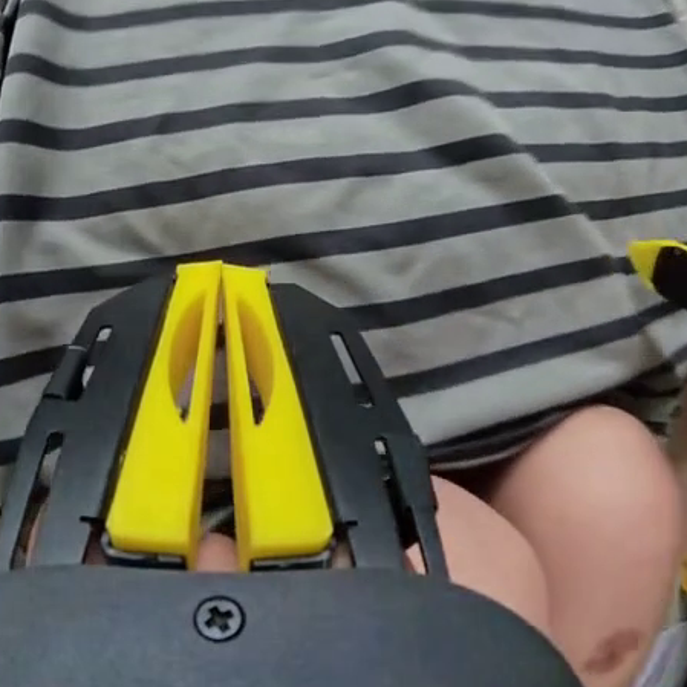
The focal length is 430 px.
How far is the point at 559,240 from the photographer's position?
0.224 meters

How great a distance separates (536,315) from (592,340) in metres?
0.043

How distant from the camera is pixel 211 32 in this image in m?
0.183

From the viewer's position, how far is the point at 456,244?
8.35 inches

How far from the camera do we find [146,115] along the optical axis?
0.174 m

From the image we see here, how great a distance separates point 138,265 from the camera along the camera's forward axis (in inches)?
6.94

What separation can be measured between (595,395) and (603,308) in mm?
49

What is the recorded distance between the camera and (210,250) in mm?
184

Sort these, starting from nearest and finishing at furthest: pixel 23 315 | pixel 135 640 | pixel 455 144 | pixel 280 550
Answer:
pixel 135 640 < pixel 280 550 < pixel 23 315 < pixel 455 144

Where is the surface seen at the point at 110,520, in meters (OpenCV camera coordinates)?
(-0.036, 0.030, 0.060)

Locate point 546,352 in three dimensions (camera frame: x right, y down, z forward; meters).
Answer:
(0.111, 0.007, 0.227)

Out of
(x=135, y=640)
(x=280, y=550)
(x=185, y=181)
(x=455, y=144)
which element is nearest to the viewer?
(x=135, y=640)

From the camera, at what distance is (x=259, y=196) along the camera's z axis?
0.619 feet

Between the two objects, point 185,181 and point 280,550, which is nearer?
point 280,550

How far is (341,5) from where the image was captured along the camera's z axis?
0.666ft

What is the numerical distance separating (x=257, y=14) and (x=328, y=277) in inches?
6.08

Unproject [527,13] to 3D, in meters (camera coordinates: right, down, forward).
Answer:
(0.145, -0.218, 0.236)

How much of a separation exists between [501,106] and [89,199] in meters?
0.235

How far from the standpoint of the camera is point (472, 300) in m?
0.216

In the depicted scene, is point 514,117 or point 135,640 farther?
point 514,117

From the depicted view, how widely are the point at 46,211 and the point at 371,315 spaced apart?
16.1cm

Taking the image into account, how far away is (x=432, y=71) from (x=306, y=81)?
7.1cm

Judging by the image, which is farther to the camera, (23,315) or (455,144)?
(455,144)
